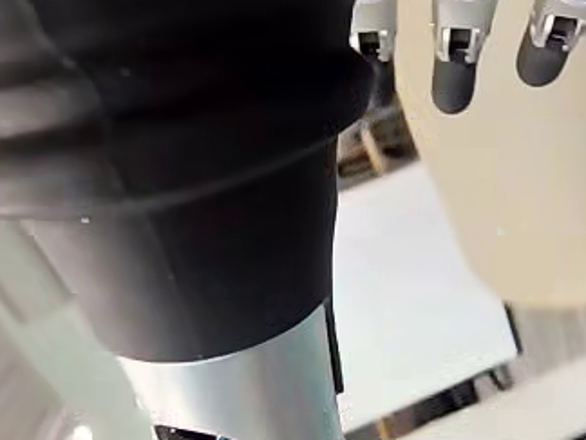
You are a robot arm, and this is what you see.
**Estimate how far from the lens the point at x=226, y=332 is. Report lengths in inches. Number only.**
2.6

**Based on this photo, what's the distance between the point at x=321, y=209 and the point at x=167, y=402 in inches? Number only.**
1.3

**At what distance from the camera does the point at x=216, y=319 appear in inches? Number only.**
2.6

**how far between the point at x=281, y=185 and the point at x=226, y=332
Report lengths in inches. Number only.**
0.8

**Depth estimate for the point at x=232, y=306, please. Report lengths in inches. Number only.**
2.6

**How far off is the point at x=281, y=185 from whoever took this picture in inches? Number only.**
2.4

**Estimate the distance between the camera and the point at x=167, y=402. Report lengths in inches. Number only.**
2.8

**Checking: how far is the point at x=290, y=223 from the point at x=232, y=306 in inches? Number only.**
0.5

